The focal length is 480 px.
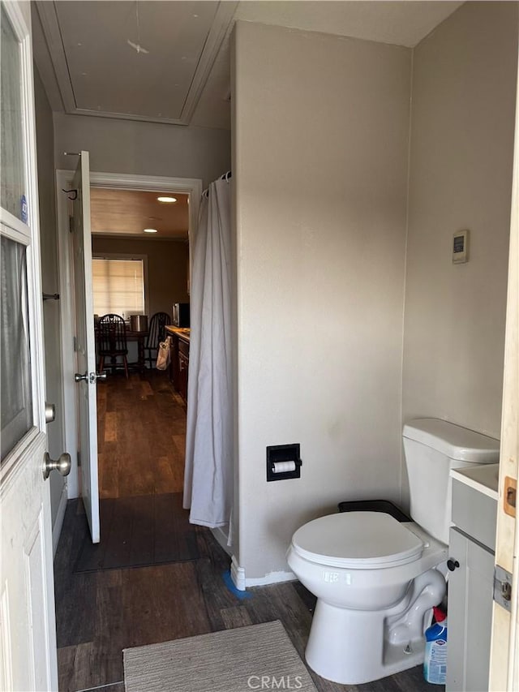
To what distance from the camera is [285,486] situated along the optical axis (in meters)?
2.18

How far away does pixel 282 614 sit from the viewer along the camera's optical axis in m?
1.99

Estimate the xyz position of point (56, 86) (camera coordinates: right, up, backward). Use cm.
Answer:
(-102, 131, -244)

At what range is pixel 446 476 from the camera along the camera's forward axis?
1656mm

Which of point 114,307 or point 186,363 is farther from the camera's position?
point 114,307

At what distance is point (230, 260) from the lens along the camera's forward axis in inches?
92.4

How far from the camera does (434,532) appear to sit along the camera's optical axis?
1.74 m

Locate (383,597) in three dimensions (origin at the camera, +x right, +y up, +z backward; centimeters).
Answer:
(41, -83, -160)

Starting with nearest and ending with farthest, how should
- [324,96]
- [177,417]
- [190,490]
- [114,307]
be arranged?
1. [324,96]
2. [190,490]
3. [177,417]
4. [114,307]

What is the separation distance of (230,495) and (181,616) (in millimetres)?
666

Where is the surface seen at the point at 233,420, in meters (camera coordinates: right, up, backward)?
(-0.12, -0.34, -2.21)

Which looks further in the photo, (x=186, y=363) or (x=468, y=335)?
(x=186, y=363)

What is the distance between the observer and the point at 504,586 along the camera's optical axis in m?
0.69

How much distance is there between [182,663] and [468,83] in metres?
2.36

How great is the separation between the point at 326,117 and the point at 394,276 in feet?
2.51

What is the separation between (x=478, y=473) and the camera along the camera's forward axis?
1327 mm

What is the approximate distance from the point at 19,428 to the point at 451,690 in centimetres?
137

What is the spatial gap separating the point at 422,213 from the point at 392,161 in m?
0.29

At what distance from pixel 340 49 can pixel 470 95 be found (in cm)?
64

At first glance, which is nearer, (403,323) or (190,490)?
(403,323)

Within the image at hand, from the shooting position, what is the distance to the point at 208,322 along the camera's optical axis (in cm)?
249

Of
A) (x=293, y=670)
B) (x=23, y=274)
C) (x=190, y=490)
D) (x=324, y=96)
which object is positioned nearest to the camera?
(x=23, y=274)

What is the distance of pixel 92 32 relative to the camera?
1.99 metres
